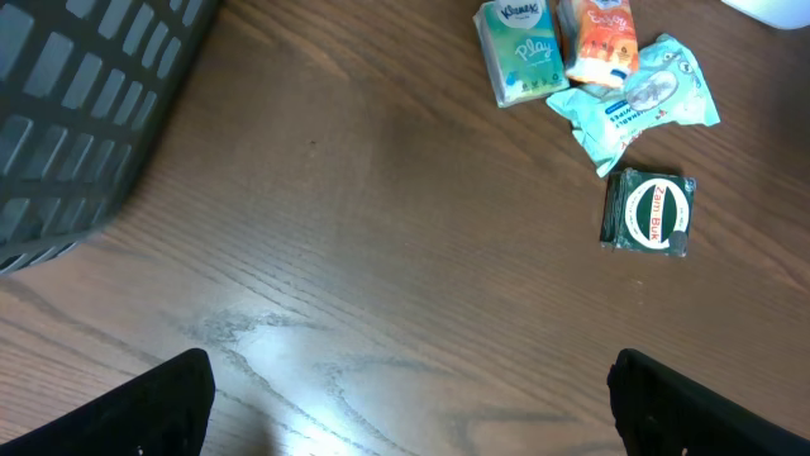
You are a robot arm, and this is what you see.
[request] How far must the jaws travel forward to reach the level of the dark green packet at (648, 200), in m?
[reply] 0.229m or so.
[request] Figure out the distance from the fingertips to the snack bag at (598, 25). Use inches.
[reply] 11.6in in a straight line.
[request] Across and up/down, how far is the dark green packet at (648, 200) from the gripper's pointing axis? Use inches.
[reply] In the gripper frame, pointing the fingers straight at the dark green packet at (648, 200) calls for a shift of 7.5in to the right and 2.0in down.
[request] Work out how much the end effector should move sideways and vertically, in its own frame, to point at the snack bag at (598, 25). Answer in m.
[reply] The sideways and vertical offset from the gripper's axis to the snack bag at (598, 25) is 0.134m to the right and 0.074m up.
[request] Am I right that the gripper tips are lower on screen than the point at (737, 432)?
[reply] No.
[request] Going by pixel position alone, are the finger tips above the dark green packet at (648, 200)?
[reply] No.
